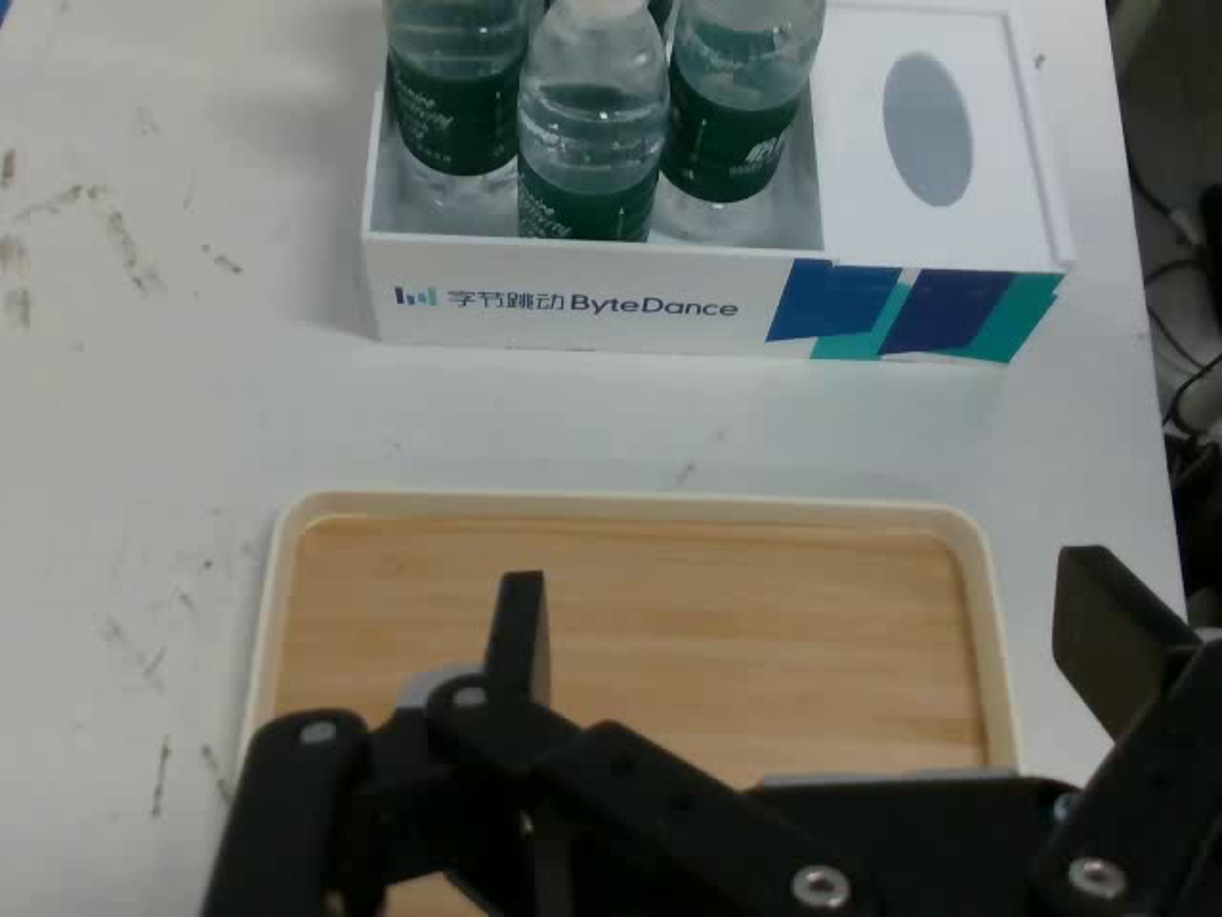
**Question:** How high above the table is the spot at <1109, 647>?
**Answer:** 312 millimetres.

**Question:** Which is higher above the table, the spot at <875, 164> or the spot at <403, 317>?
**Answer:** The spot at <875, 164>.

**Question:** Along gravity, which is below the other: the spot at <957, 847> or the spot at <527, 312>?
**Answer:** The spot at <527, 312>.

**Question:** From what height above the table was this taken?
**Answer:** 464 millimetres.

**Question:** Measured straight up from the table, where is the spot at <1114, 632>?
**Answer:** 315 millimetres.

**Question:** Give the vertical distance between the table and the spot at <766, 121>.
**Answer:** 92 millimetres.

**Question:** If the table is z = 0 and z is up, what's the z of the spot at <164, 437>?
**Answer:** 0 millimetres.

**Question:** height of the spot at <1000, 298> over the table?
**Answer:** 57 millimetres.

